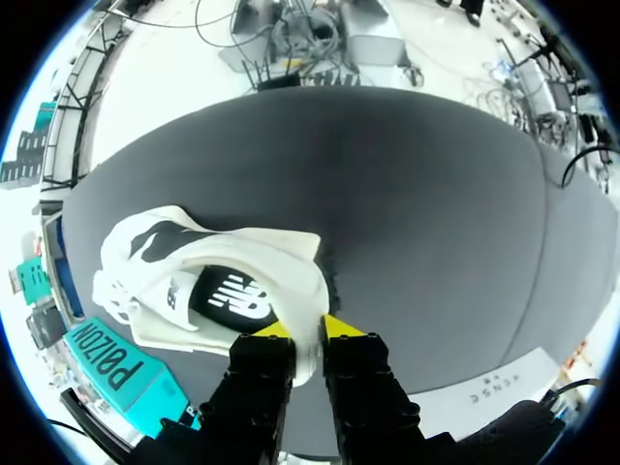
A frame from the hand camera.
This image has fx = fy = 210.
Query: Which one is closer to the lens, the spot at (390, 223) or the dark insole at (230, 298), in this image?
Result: the dark insole at (230, 298)
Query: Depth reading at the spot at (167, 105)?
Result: about 0.891 metres
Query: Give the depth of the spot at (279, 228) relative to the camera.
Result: about 0.183 metres
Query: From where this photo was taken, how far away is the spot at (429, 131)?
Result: about 0.147 metres
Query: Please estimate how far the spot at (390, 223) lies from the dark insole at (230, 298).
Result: about 0.145 metres
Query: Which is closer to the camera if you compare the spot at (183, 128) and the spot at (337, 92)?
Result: the spot at (337, 92)
